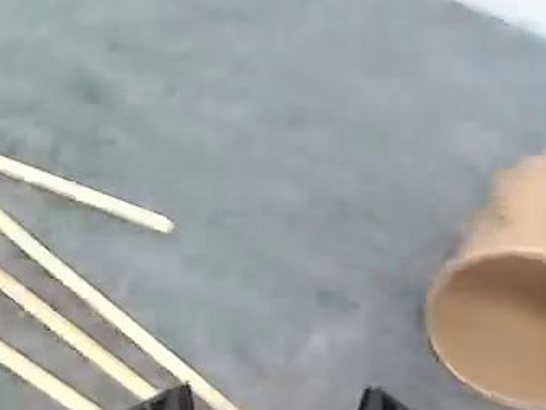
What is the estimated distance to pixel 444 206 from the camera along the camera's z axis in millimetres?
333

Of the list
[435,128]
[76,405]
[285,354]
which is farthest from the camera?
[435,128]

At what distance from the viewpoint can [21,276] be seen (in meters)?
0.240

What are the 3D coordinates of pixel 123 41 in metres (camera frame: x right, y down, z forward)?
(-0.064, -0.070, 0.317)

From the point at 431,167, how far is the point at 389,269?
67 millimetres

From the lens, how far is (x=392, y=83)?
36.7cm

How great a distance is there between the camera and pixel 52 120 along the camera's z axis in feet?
0.918

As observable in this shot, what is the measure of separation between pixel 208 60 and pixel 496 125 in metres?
0.153

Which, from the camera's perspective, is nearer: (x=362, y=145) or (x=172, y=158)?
(x=172, y=158)

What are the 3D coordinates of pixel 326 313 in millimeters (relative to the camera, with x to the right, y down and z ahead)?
(20, 41, 277)

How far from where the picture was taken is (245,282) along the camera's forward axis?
0.892ft

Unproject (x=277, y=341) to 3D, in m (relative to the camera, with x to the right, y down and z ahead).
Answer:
(0.002, 0.050, 0.263)

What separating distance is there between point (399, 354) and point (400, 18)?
19.7cm

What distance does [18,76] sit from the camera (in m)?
0.286

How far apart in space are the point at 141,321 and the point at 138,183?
5.8 centimetres

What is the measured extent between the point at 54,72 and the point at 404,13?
19.7 centimetres

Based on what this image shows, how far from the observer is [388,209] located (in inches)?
12.58

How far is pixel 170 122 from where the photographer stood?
302 mm

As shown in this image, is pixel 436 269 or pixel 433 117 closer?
pixel 436 269

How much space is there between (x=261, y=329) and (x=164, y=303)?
3.7 centimetres

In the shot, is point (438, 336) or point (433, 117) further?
point (433, 117)

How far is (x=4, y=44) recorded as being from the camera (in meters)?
0.292

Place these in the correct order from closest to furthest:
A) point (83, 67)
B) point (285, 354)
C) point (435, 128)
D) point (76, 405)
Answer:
point (76, 405)
point (285, 354)
point (83, 67)
point (435, 128)
